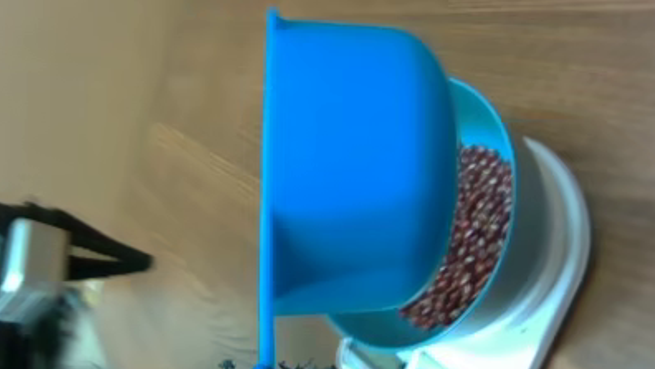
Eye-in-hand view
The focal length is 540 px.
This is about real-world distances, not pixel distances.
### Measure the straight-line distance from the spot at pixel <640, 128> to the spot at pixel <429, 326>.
Around 174 mm.

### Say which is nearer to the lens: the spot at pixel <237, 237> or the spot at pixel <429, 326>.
It looks like the spot at pixel <429, 326> is nearer.

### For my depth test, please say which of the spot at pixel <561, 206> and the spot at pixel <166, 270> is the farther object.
the spot at pixel <166, 270>

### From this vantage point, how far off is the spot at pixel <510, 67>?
Somewhere near 419 mm.

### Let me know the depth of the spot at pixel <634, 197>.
327 mm.

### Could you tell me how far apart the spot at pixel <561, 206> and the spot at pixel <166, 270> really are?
I get 628 mm.

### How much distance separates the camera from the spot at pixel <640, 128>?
Approximately 335 mm.

